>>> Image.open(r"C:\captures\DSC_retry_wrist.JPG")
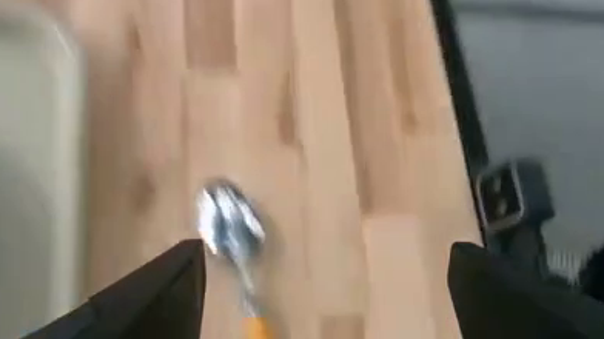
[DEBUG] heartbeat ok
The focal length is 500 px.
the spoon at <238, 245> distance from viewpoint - 34 cm
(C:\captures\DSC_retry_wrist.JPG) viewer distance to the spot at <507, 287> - 8 cm
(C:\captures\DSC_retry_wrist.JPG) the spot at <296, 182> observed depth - 37 cm
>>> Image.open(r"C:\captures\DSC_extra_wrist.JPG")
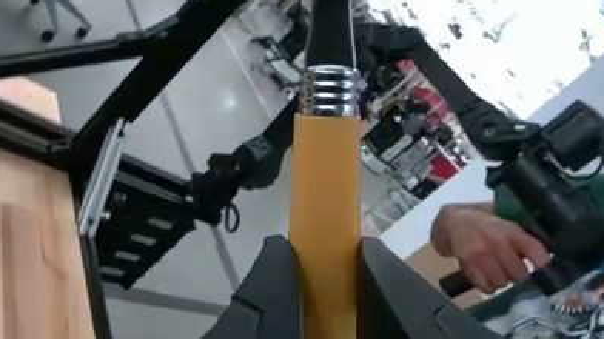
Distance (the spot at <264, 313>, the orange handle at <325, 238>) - 3 cm
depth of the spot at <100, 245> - 77 cm
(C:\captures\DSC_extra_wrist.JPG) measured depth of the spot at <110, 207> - 74 cm
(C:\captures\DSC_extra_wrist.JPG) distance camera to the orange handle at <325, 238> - 10 cm
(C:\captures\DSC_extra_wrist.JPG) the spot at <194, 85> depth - 411 cm
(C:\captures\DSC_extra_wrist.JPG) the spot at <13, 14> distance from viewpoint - 273 cm
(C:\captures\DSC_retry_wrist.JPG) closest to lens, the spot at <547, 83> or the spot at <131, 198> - the spot at <131, 198>
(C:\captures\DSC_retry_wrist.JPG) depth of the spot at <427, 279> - 36 cm
